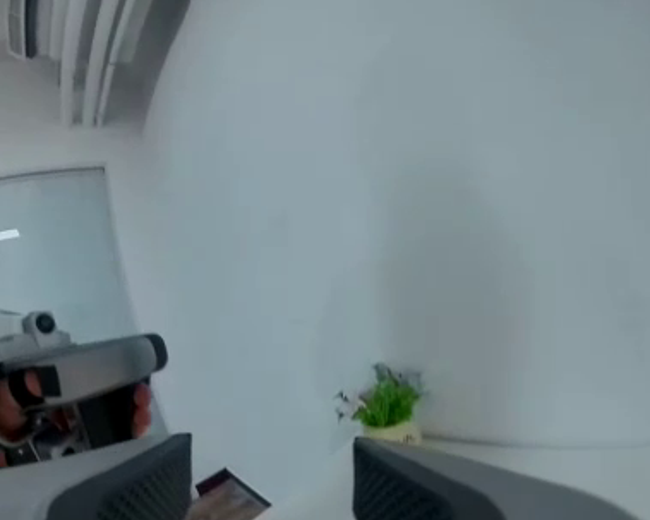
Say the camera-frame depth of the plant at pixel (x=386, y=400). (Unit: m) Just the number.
0.444
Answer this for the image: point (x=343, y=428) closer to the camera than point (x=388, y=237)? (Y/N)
N
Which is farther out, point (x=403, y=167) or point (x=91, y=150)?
point (x=91, y=150)
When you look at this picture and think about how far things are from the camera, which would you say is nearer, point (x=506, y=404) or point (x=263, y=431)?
point (x=506, y=404)
